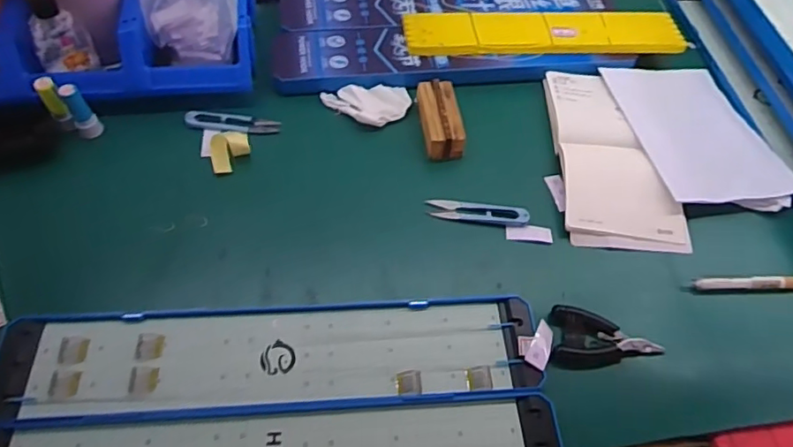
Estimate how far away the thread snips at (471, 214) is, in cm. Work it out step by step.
Edge pixels: (427, 204), (530, 214)
Actual size: about 10.6 cm
Size in the image = sqrt((530 - 427)^2 + (214 - 204)^2) = 103 px
Focal length: about 550 px
Distance from the camera = focal length * actual size / size in the image = 550 * 10.6 / 103 = 56.6 cm
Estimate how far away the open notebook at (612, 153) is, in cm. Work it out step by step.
Edge pixels: (597, 75), (624, 248)
Actual size: about 19.3 cm
Size in the image = sqrt((624 - 597)^2 + (248 - 75)^2) = 175 px
Distance from the camera = focal length * actual size / size in the image = 550 * 19.3 / 175 = 60.7 cm
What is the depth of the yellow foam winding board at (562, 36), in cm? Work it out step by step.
Edge pixels: (404, 34), (682, 34)
Actual size: about 34.6 cm
Size in the image = 682 - 404 = 278 px
Distance from the camera = focal length * actual size / size in the image = 550 * 34.6 / 278 = 68.5 cm
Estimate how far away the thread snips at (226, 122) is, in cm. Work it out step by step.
Edge pixels: (184, 118), (280, 127)
Actual size: about 10.6 cm
Size in the image = sqrt((280 - 184)^2 + (127 - 118)^2) = 96 px
Distance from the camera = focal length * actual size / size in the image = 550 * 10.6 / 96 = 60.7 cm
